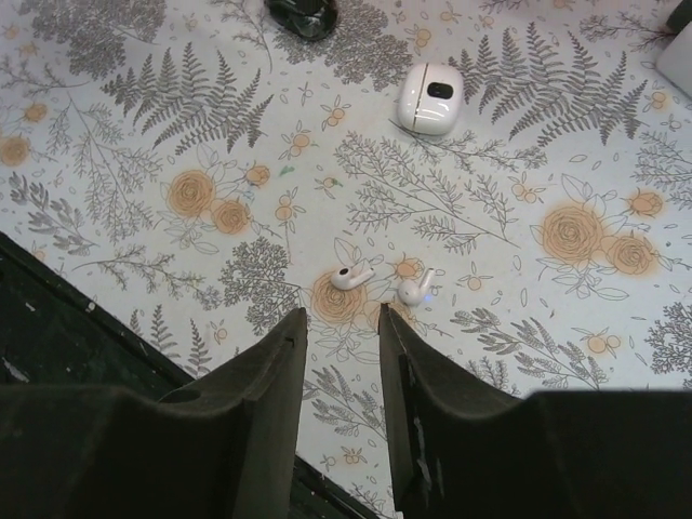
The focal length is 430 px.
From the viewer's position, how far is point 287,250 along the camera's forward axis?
322 mm

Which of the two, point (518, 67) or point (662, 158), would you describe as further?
point (518, 67)

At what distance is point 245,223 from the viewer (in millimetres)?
330

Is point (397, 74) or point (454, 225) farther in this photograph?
point (397, 74)

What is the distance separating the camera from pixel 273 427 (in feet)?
0.281

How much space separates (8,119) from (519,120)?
0.439 metres

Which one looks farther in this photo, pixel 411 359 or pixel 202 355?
pixel 202 355

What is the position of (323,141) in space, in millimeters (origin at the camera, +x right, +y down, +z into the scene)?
(-18, -97, 335)

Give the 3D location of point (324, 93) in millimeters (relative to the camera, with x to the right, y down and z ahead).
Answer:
(-17, -138, 343)

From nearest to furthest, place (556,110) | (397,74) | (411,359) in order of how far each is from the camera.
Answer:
(411,359), (556,110), (397,74)

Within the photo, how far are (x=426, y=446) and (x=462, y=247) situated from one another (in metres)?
0.255

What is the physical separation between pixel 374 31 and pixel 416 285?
215 millimetres

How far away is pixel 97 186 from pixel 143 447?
0.375 metres

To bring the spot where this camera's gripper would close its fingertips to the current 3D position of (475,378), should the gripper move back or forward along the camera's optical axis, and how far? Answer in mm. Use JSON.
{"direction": "back", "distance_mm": 62}

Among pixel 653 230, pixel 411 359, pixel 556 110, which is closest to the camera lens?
pixel 411 359

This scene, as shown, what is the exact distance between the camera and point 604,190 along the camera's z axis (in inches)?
11.86

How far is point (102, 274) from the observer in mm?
337

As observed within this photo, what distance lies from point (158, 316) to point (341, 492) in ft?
0.609

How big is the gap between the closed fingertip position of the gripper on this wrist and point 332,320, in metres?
0.160

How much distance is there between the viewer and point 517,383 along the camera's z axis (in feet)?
0.934

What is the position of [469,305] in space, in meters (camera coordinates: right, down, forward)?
(0.087, 0.029, 0.298)

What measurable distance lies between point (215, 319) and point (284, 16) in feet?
0.813

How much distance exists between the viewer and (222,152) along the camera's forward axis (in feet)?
1.129

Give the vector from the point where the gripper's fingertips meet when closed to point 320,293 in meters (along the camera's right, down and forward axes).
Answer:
(-0.018, 0.002, 0.163)

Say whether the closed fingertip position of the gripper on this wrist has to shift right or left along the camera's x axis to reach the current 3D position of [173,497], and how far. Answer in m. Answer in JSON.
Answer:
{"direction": "left", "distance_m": 0.018}

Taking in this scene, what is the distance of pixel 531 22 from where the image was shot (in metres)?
0.332

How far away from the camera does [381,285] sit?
0.308m
